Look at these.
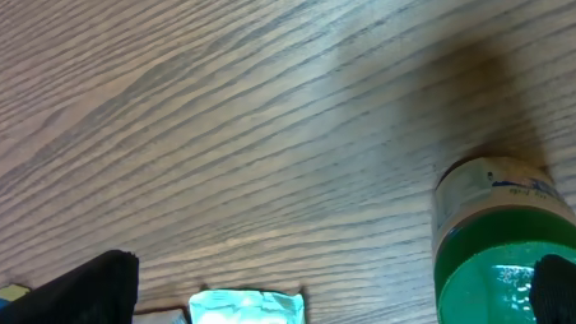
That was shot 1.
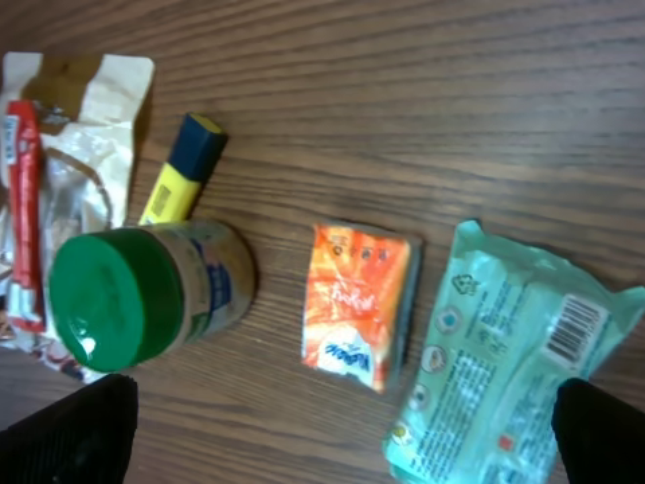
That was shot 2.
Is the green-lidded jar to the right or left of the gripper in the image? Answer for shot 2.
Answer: left
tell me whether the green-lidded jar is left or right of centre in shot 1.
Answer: right
